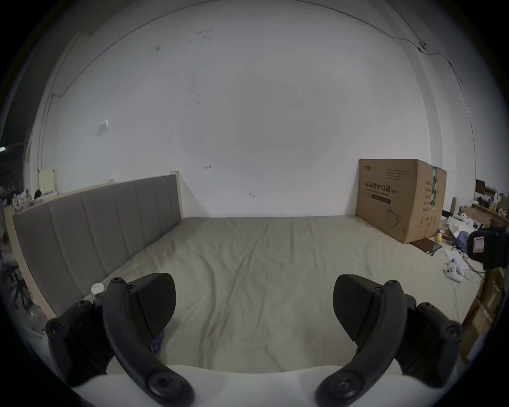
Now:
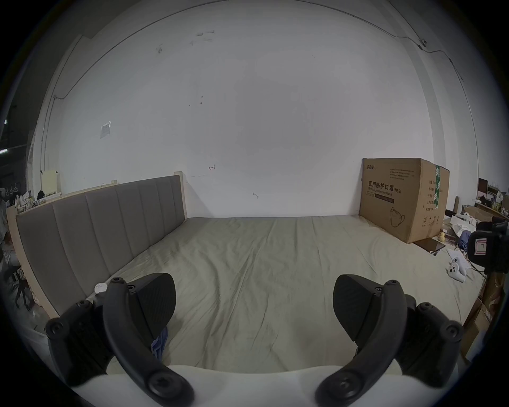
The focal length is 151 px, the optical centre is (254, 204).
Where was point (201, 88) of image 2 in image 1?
[199, 87]
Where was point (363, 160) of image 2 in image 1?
[360, 160]
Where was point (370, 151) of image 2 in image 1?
[367, 152]
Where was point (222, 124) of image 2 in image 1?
[219, 123]
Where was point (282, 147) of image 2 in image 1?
[278, 147]
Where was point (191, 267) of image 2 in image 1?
[187, 268]
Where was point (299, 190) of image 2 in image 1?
[295, 190]
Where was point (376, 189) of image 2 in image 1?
[372, 189]
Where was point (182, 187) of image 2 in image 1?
[178, 187]
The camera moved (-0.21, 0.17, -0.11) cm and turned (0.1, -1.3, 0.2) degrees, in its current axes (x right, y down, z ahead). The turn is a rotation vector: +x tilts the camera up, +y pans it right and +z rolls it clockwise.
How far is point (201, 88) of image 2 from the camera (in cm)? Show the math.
Same point in image 1: (199, 87)
Lens distortion: too large to triangulate
Depth ≈ 94.2 cm
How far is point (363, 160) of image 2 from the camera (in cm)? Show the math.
Same point in image 1: (360, 160)
Lens distortion: too large to triangulate
Depth ≈ 102.5 cm
